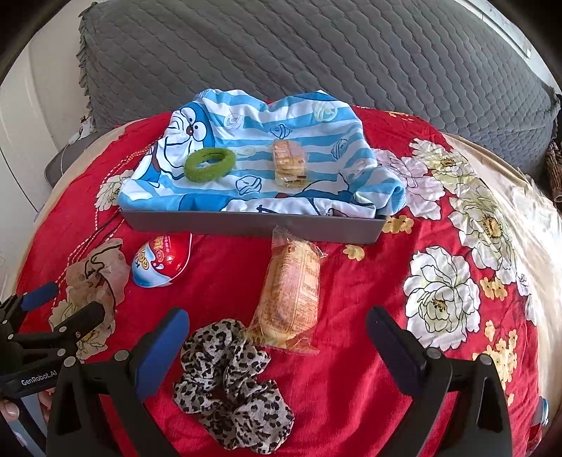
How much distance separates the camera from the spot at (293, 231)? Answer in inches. 8.1 inches
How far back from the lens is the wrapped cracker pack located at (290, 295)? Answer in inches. 5.7 inches
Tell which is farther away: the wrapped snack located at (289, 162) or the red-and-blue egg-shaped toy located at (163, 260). the wrapped snack
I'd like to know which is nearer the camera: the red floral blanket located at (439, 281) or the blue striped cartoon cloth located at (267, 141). the red floral blanket
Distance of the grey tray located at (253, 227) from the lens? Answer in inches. 8.1 inches
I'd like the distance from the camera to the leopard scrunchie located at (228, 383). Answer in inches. 4.9 inches
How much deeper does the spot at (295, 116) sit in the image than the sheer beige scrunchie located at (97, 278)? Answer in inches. 4.6 inches
